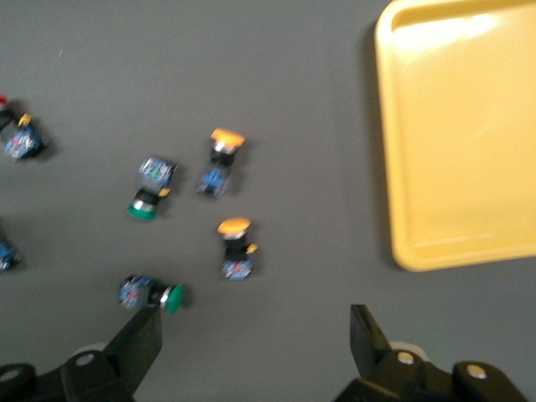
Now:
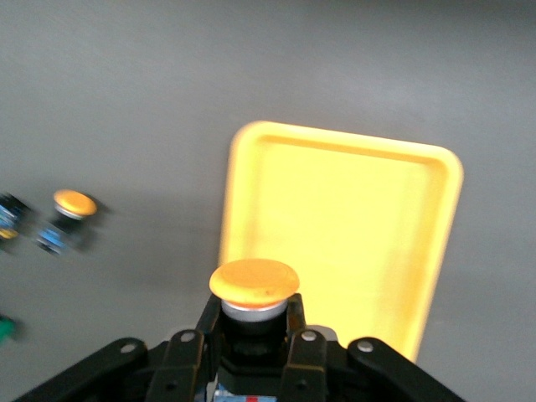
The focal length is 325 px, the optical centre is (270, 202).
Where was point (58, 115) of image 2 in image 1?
[188, 60]
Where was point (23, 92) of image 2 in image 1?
[151, 48]
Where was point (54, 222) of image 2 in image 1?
[213, 161]
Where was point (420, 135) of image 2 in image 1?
out of view
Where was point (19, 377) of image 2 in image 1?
[198, 344]
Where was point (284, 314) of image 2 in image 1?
on the gripper
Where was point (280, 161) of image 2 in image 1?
[415, 41]
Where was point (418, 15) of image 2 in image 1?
out of view
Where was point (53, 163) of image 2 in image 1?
[191, 111]
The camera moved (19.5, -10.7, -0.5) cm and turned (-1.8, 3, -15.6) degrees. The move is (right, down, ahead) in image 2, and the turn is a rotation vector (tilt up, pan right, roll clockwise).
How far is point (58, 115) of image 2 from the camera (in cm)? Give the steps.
In image 1: (188, 60)
Lens distortion: small
Without the rotation = (188, 60) rotated by (1.8, -3, 15.6) degrees = (212, 26)
Shift in x = 212 − 58 = 154 px
Pixels from centre = 212 − 270 = -58 px
Depth = (focal length × move right − pixels from centre × move ahead) ÷ shift = (325 × 19.5 − (-58) × (-0.5)) ÷ 154 = (6337.5 − 29) ÷ 154 = 6308.5 ÷ 154 = 41.0 cm
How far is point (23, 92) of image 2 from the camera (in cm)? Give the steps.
In image 1: (151, 48)
Lens distortion: small
Without the rotation = (151, 48) rotated by (1.8, -3, 15.6) degrees = (179, 3)
Shift in x = 179 − 23 = 156 px
Pixels from centre = 179 − 270 = -91 px
Depth = (focal length × move right − pixels from centre × move ahead) ÷ shift = (325 × 19.5 − (-91) × (-0.5)) ÷ 156 = (6337.5 − 45.5) ÷ 156 = 6292 ÷ 156 = 40.3 cm
